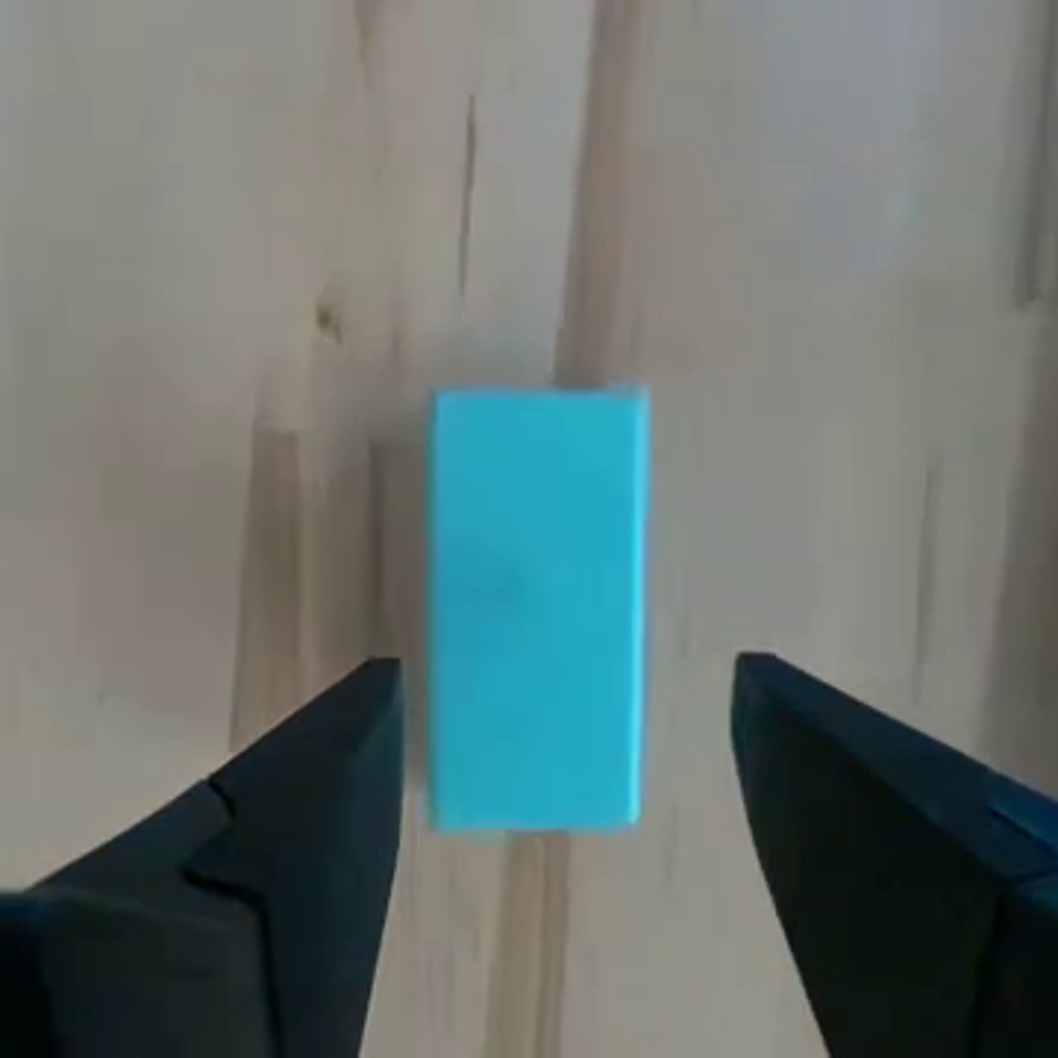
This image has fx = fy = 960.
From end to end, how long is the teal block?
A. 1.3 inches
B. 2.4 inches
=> B
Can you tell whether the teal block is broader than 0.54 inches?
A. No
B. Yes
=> B
